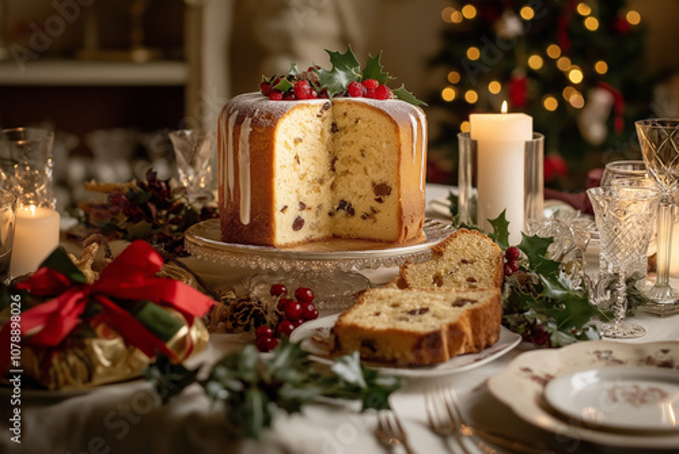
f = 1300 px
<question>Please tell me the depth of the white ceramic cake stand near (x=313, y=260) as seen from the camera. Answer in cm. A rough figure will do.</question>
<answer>I'd say 124 cm.</answer>
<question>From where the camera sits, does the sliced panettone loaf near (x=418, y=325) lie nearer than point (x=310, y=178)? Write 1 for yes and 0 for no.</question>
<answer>1</answer>
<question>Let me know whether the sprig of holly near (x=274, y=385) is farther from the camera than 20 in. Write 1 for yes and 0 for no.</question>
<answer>1</answer>
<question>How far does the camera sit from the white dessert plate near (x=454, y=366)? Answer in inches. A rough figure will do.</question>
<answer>It's 42 in away.</answer>
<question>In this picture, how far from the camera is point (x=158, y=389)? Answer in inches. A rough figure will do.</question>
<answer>Looks like 40 in.</answer>
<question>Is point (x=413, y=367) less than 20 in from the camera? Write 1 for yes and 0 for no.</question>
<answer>0</answer>
